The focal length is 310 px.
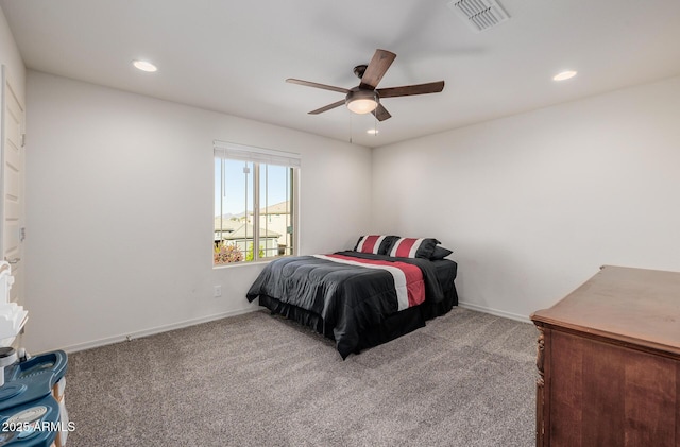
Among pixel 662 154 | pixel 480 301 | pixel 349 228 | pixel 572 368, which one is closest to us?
pixel 572 368

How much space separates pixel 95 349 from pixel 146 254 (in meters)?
0.93

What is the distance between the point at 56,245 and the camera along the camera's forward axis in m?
2.67

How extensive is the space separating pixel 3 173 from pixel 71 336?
63.1 inches

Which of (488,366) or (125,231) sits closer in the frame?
(488,366)

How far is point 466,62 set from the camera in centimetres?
243

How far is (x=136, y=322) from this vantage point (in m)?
3.05

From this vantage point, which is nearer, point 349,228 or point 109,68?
point 109,68

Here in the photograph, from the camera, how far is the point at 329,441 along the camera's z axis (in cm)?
167

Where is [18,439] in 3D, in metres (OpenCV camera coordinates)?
(-0.86, 0.58, 0.82)

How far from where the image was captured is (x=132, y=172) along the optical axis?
119 inches

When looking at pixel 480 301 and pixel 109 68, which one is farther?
pixel 480 301

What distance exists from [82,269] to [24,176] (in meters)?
0.88

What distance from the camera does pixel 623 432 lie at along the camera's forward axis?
2.93ft

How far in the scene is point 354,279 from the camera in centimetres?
279

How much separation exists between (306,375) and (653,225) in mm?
3346

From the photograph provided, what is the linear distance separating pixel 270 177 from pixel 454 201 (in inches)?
99.9

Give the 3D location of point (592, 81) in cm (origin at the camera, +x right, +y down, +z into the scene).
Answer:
(227, -128, 275)

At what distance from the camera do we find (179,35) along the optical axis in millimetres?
2080

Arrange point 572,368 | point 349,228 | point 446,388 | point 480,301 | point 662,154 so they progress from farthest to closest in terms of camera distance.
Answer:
point 349,228
point 480,301
point 662,154
point 446,388
point 572,368

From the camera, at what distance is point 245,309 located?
151 inches

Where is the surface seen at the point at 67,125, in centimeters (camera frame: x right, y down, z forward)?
(-240, -86, 269)

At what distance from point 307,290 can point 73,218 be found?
2.20 meters
